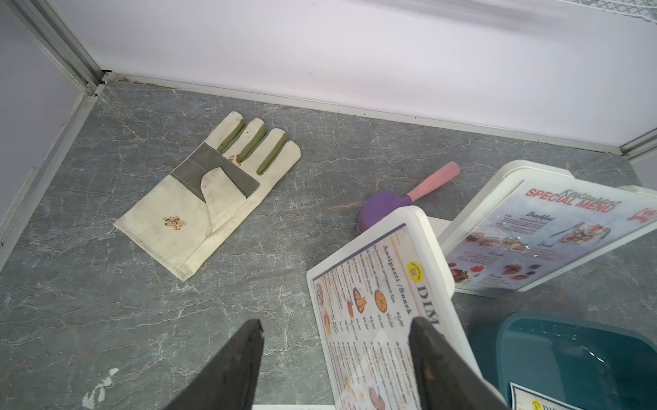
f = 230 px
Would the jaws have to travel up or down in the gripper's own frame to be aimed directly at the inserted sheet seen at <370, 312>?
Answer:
down
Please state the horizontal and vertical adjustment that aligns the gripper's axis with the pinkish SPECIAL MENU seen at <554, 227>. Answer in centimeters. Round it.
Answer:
right: 22 cm and down: 4 cm
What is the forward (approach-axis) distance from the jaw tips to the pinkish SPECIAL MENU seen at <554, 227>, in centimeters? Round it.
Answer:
13 cm
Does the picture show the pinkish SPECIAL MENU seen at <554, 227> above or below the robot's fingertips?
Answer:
above
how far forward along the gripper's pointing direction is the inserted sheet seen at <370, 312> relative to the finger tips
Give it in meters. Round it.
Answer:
0.08 m
